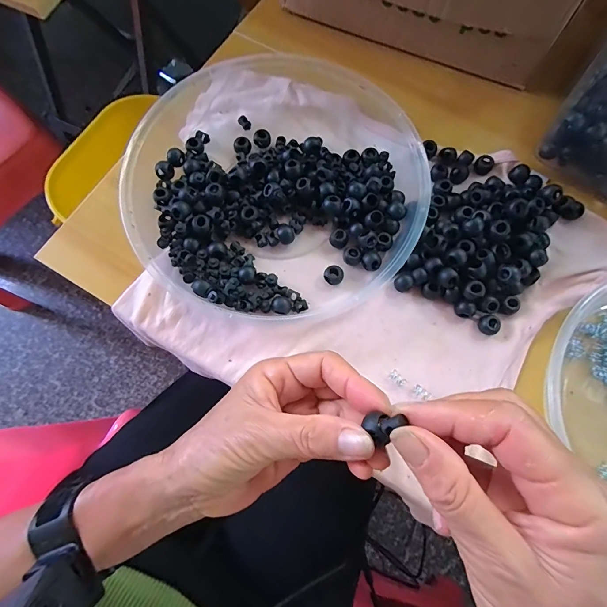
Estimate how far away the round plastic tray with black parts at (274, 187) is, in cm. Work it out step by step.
Edge pixels: (118, 187), (432, 187)
Actual size: about 26.2 cm
Size in the image = 432 - 118 = 314 px
Focal length: about 350 px
Distance = focal length * actual size / size in the image = 350 * 26.2 / 314 = 29.2 cm
